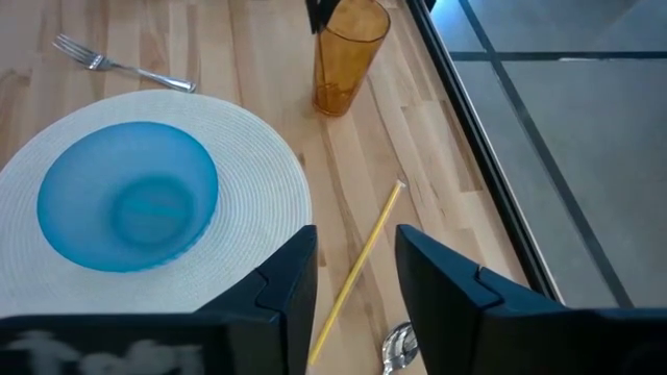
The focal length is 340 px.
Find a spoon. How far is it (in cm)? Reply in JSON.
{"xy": [399, 345], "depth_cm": 39.9}
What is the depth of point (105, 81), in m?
0.478
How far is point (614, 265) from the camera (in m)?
1.531
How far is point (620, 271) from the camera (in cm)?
152.1
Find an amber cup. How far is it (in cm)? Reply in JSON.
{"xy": [335, 86], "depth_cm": 44.1}
